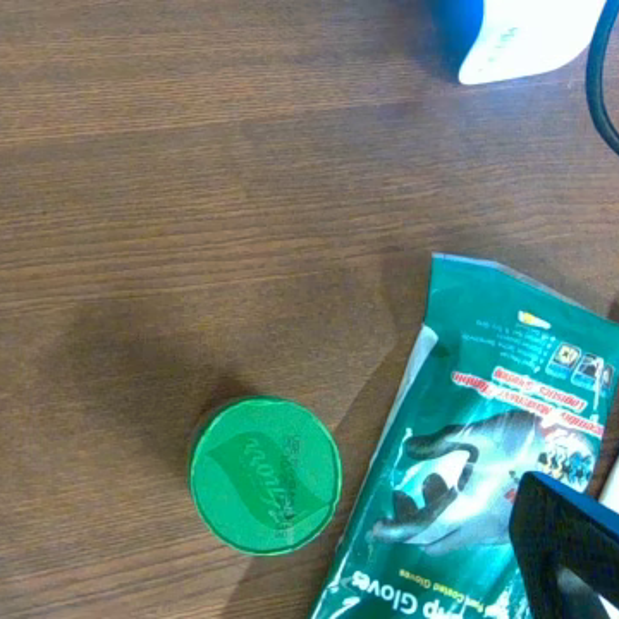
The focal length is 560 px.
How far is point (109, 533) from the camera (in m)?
0.305
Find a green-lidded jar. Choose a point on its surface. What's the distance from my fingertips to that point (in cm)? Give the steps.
Where the fingertips would meet: pixel (234, 508), depth ≈ 9.5 cm
Green-lidded jar: pixel (263, 458), depth ≈ 24.4 cm
Ahead = object depth - fingertip depth = 24.4 - 9.5 = 14.9 cm
Right of the fingertips ≈ 1.1 cm
Down from the fingertips ≈ 3.1 cm
Straight-line distance = √(ahead² + right² + down²) = √(14.9² + 1.1² + 3.1²) = 15.3 cm
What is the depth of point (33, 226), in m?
0.330
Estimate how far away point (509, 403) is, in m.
0.310
